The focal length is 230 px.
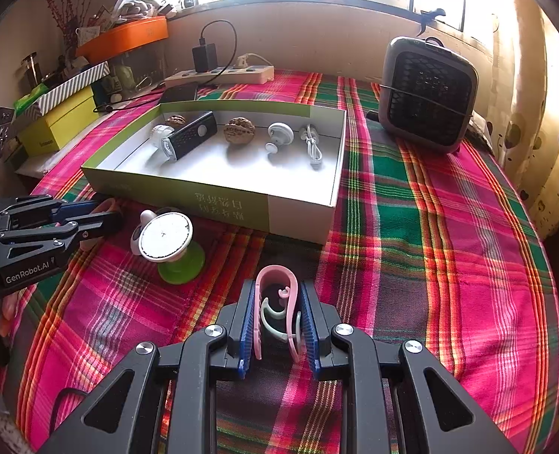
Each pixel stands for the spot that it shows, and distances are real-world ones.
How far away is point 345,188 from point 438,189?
105 mm

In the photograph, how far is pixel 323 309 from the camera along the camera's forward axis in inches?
3.47

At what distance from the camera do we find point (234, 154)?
21.7 cm

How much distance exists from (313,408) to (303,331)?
0.04 metres

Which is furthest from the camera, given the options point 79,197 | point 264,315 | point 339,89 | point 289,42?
point 289,42

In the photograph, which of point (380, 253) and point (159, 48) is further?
point (159, 48)

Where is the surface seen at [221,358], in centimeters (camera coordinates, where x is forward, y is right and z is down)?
(6.6, -1.9, 4.4)

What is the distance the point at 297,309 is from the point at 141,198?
0.501ft

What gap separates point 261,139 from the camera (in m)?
0.23

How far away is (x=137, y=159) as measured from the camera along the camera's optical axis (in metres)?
0.22

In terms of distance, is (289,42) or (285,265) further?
(289,42)

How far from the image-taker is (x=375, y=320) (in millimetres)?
116

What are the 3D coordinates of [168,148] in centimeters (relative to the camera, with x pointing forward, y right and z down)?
(20.5, -11.2, -8.0)

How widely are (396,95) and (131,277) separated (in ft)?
1.02

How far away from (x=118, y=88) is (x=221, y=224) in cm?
60.5

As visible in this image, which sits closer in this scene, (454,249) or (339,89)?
(454,249)

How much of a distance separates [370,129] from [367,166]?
0.298ft

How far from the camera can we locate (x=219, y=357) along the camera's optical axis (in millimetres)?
66

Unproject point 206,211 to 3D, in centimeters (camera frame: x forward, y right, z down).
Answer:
(15.4, -5.0, -1.1)

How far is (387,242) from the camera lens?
0.485ft

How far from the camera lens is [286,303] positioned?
0.11m

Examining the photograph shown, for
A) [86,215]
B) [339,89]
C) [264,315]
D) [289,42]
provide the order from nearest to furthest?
[264,315]
[86,215]
[339,89]
[289,42]

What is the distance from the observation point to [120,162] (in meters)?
0.22
